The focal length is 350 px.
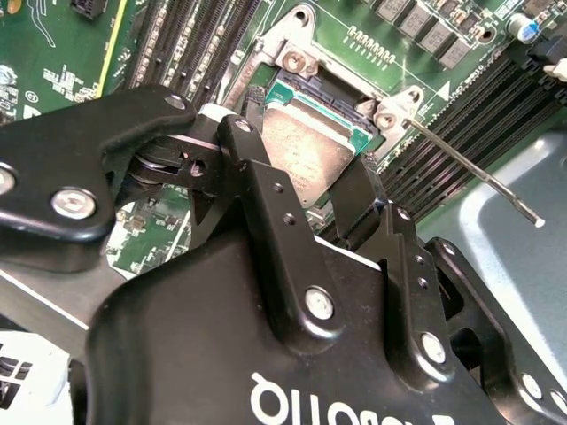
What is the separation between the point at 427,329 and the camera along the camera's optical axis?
78 millimetres

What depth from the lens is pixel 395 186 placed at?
17.8cm

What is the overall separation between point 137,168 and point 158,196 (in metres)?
0.088

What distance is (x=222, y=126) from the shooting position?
11.4 centimetres

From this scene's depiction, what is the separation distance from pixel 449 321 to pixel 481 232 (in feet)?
0.248

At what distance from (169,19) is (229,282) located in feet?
0.347

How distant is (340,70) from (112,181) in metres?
0.093

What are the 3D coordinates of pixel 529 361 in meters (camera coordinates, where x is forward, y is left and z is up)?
(0.094, -0.068, -0.041)

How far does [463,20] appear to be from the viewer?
0.126 metres

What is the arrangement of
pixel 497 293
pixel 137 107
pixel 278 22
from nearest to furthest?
pixel 137 107 < pixel 278 22 < pixel 497 293

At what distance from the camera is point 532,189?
0.158 m

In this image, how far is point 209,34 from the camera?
0.131 m

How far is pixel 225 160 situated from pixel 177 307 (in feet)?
0.187

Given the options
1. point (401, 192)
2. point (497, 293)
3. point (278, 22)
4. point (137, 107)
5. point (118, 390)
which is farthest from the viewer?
point (401, 192)

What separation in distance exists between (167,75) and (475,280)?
0.138 metres

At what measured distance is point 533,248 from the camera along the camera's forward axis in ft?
0.483

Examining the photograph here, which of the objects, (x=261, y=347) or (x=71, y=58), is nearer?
(x=261, y=347)

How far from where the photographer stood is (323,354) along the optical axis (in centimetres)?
6.7

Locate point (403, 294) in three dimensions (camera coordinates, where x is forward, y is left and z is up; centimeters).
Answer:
(8.5, -3.0, -2.0)

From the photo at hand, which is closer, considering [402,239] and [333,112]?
[402,239]

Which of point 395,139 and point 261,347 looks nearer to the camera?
point 261,347

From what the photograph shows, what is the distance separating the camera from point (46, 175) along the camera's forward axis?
63 millimetres

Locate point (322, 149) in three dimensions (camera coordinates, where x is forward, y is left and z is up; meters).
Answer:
(0.148, -0.017, 0.026)
